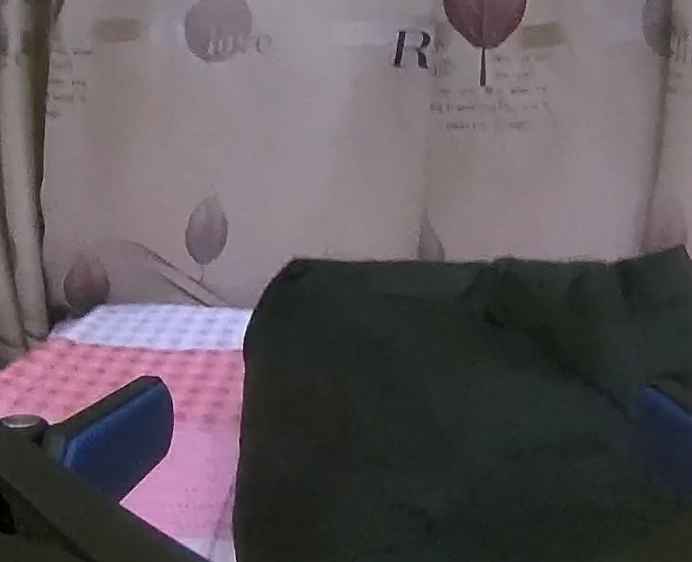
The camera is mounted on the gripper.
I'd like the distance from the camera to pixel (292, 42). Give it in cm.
72.2cm.
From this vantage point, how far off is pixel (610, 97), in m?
0.673m.
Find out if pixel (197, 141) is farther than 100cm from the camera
No.
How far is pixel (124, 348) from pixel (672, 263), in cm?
53.9cm.
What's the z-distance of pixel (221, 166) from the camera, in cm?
78.0cm.
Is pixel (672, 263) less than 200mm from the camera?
No.
